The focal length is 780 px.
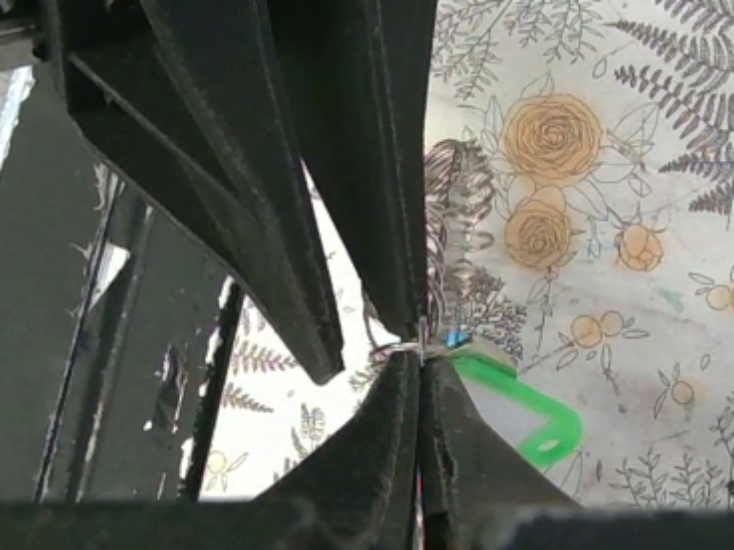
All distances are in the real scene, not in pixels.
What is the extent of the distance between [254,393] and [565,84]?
180 mm

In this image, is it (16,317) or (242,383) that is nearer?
(242,383)

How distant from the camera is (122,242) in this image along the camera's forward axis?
1.131 ft

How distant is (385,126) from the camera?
0.475 ft

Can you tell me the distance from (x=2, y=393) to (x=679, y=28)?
0.321 meters

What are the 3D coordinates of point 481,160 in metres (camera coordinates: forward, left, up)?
(0.319, -0.047, 0.047)

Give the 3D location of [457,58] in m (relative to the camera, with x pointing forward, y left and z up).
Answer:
(0.330, -0.039, 0.092)

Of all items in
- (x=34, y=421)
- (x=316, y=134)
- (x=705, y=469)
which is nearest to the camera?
(x=316, y=134)

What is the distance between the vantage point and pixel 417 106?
0.147 metres

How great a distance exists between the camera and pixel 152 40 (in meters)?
0.155

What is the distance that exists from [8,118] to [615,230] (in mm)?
275

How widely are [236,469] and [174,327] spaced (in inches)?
2.54

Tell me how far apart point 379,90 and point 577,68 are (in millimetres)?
202

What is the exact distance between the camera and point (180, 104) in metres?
0.153

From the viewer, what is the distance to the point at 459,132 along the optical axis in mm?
323

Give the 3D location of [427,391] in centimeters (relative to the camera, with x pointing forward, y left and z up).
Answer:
(12.3, -1.0, -1.8)

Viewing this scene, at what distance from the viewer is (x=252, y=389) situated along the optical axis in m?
0.321

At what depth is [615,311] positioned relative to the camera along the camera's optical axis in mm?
295

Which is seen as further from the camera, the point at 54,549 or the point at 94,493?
the point at 94,493

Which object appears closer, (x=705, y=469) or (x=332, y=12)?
(x=332, y=12)

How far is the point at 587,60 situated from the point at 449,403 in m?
0.242

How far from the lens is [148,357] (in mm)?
333

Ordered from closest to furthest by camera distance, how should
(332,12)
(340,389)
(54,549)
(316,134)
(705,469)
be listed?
(54,549)
(332,12)
(316,134)
(705,469)
(340,389)
